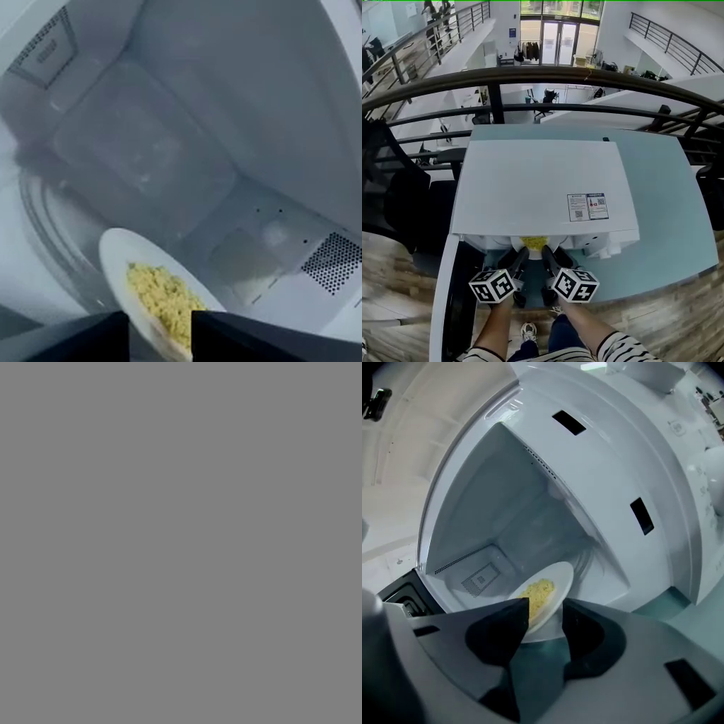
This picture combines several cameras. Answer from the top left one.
The spot at pixel 354,167 vs the spot at pixel 317,75: how much deeper into the scene is the first? Measure in centimeters. No need to be exact. Say it as you would aloud. Answer: three centimetres
Which one is deeper in the image, the spot at pixel 252,301 or the spot at pixel 202,221? Answer: the spot at pixel 202,221
please estimate depth for the spot at pixel 143,170
Measure in centimeters. No need to be exact. Say it as you would aloud. Answer: thirty-five centimetres
Say the depth of the spot at pixel 172,180. Measure in centimeters. No need to be exact. Say it as you would aloud. Answer: thirty-seven centimetres
What is the distance between the camera and the spot at pixel 246,272? Measure in centimeters. No need to be exact. Say it as you would aloud. Answer: twenty-six centimetres
